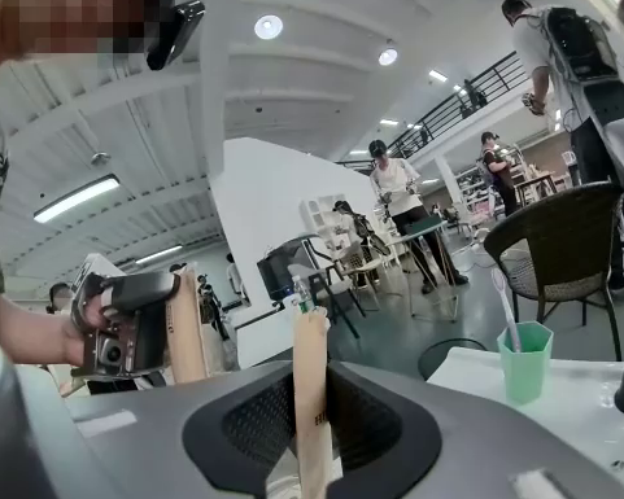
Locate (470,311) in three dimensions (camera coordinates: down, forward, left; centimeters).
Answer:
(41.4, 109.5, -109.7)

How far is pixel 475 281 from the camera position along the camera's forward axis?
1.493 metres

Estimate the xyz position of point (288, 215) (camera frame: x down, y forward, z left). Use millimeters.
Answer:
(-547, 3177, 377)

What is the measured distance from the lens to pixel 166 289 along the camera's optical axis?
0.166m

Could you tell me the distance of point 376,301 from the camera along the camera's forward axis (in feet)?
7.149

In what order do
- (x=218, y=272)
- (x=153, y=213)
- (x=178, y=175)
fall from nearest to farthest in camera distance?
(x=178, y=175), (x=153, y=213), (x=218, y=272)

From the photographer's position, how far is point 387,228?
12.851 ft

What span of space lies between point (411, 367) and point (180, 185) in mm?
3449

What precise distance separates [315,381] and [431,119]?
6.323m

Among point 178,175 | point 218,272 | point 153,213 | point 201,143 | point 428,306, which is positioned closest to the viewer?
point 428,306

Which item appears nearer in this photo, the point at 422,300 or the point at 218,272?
the point at 422,300

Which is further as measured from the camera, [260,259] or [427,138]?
[427,138]

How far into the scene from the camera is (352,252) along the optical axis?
8.254 feet

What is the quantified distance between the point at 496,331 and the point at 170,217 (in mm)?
4672

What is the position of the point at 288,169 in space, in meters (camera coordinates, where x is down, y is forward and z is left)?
(-1.453, 3.461, 0.424)

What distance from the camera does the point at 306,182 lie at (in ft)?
11.614

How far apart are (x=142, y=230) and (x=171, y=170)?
1.855 meters

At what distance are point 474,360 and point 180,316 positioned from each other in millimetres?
425

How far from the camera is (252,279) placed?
2.541 metres

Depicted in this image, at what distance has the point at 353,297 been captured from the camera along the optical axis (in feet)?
6.395

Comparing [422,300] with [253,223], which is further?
[253,223]

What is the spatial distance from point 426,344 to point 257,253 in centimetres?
228.9

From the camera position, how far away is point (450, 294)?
147.6 centimetres
